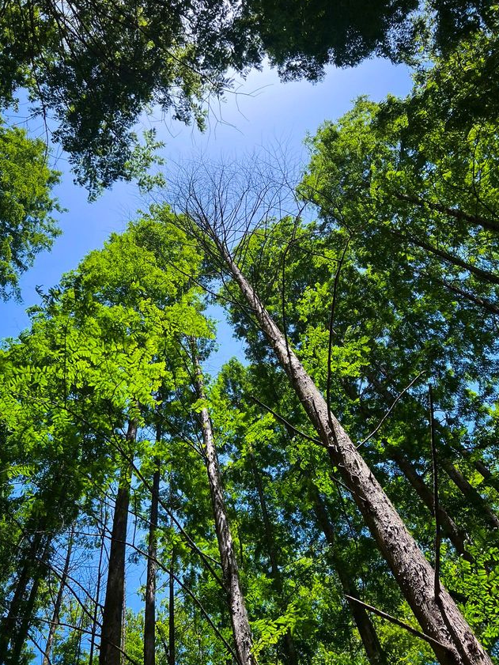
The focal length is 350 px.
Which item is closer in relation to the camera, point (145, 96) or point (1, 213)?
point (145, 96)

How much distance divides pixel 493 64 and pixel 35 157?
1447 centimetres

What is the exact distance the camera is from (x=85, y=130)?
524 centimetres

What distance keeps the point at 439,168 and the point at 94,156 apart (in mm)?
7171

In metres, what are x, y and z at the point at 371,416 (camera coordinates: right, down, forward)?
(2.53, 1.74, 7.24)

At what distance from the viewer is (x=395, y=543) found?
7.17ft

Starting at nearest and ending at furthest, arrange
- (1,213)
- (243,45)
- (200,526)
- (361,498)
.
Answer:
(361,498)
(243,45)
(200,526)
(1,213)

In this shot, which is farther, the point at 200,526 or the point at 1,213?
the point at 1,213

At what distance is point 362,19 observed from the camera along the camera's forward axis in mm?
5259

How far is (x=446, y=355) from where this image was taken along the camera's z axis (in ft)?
24.7

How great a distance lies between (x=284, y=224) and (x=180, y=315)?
4.66 metres

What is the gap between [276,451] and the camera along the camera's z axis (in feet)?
28.7

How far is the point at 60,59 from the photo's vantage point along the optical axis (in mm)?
4729

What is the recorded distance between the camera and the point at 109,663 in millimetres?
4888

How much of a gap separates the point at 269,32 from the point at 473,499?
28.2 feet

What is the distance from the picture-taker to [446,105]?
623cm

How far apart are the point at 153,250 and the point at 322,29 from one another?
22.7 feet

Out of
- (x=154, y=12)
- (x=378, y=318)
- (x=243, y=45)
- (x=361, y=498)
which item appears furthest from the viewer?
(x=378, y=318)

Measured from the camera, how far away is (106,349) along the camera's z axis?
463cm

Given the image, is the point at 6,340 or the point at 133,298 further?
the point at 133,298

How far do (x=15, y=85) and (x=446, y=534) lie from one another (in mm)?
10546

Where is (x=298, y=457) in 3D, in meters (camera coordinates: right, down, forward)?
(1.02, 2.60, 7.23)

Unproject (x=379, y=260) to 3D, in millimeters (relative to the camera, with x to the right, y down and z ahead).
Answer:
(3163, -1754, 8480)
